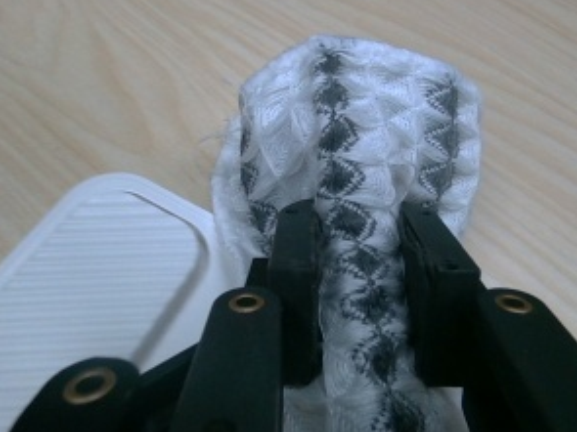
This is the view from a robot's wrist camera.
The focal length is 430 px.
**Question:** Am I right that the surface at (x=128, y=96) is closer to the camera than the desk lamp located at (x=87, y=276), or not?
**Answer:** No.

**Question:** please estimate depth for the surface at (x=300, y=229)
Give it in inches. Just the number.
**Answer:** 3.0

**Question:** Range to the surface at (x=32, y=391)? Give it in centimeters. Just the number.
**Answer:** 11.5

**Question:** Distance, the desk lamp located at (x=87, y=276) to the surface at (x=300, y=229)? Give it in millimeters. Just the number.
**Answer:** 82

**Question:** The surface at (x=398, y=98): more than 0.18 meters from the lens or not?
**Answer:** No.

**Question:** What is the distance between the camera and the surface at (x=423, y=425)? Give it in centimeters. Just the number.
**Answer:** 7.3

